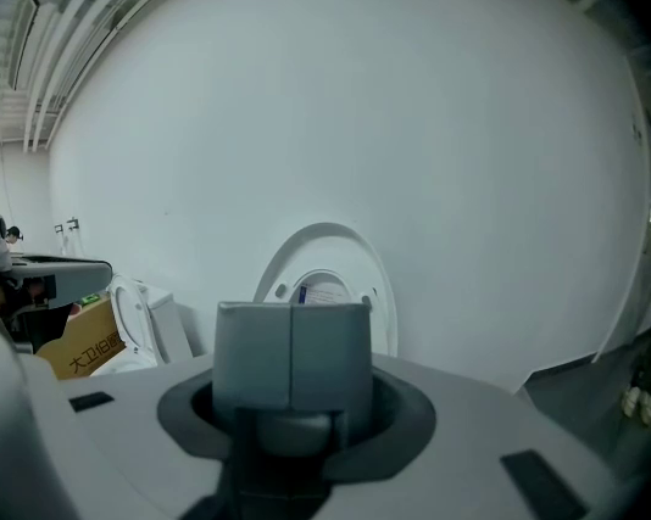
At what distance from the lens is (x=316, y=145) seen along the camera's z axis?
1.553 feet

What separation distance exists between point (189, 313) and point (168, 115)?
0.924m

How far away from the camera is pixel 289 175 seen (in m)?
0.507

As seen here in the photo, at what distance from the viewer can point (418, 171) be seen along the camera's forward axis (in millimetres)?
460

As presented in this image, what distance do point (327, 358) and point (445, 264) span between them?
58.2 cm

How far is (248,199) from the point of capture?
543mm

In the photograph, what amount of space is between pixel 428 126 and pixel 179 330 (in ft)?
3.905

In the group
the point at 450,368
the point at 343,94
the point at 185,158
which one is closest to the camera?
the point at 343,94

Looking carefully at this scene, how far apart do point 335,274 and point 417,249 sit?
258 millimetres

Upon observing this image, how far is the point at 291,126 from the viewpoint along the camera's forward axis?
463mm

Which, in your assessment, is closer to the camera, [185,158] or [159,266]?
[185,158]

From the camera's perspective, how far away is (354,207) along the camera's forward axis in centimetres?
51.1

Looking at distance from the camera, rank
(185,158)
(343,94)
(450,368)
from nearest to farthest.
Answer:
(343,94), (185,158), (450,368)

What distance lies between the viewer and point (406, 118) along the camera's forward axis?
422 millimetres

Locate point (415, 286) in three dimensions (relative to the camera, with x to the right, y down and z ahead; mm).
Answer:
(279, 83, 552)

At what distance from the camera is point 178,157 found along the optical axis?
20.79 inches

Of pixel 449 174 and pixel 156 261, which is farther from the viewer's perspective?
pixel 156 261

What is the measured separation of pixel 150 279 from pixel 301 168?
971mm

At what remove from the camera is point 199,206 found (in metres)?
0.575

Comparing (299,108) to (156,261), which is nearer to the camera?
(299,108)

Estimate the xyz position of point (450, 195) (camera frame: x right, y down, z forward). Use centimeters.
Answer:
(35.8, -17.9, 46.6)

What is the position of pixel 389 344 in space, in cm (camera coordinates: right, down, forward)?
(16.0, 20.6, 42.8)

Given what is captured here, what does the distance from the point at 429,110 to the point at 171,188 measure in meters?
0.948
